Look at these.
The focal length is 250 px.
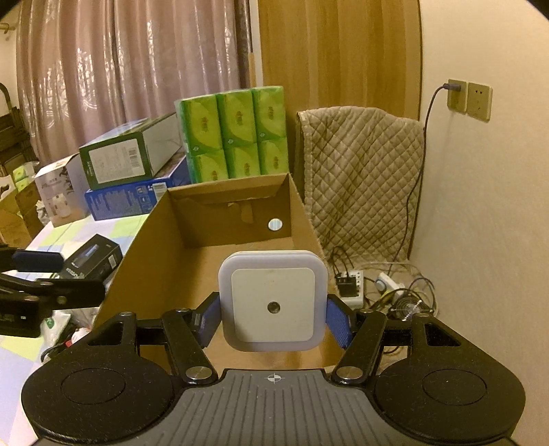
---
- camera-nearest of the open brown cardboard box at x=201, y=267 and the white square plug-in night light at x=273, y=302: the white square plug-in night light
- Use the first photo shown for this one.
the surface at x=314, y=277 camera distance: 0.13 meters
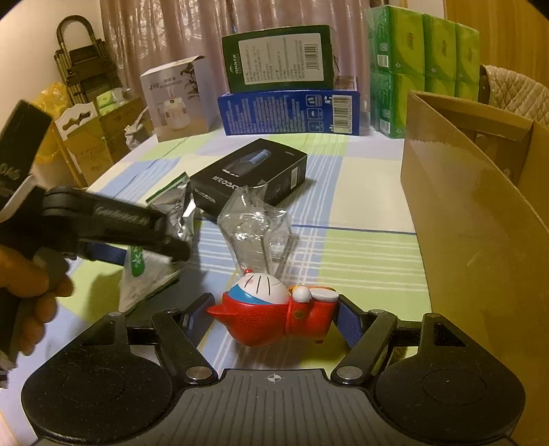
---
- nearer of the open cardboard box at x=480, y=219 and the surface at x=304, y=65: the open cardboard box at x=480, y=219
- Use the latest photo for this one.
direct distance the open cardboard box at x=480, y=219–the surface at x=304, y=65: 0.41 meters
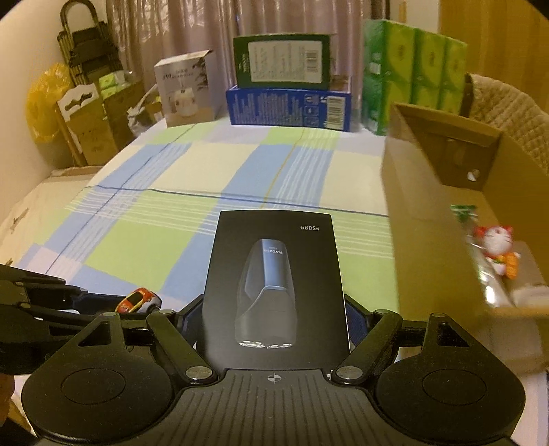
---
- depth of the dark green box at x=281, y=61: 0.44 meters
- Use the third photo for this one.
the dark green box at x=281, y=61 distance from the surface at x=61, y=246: 0.54 meters
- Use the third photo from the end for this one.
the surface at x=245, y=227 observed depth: 0.46 meters
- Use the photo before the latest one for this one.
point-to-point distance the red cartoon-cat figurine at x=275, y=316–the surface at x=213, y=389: 0.07 meters
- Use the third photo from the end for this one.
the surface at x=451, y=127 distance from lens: 0.55 meters
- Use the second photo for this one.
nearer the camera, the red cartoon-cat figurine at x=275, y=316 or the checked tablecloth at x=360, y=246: the red cartoon-cat figurine
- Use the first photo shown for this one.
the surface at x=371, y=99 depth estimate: 0.65 meters
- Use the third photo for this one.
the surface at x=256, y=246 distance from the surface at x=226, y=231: 0.02 meters
